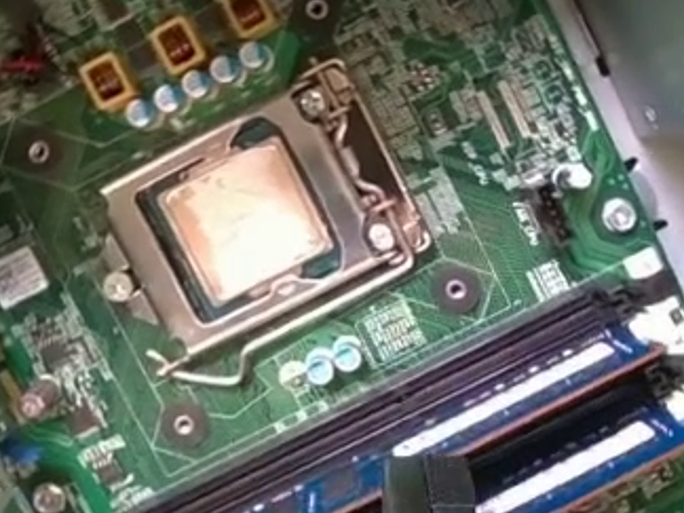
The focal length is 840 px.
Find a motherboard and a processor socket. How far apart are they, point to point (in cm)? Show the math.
Motherboard: at (191, 188), depth ~ 19.7 cm
Processor socket: at (279, 214), depth ~ 19.8 cm
Gap in the image plane ~ 2.2 cm
Depth gap = 19.8 - 19.7 = 0.1 cm
Straight-line distance = sqrt(gap in the image plane**2 + depth gap**2) = sqrt(2.2**2 + 0.1**2) = 2.2 cm
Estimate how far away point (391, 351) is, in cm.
20.6
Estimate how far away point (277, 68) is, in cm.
19.9
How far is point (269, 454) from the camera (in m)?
0.203
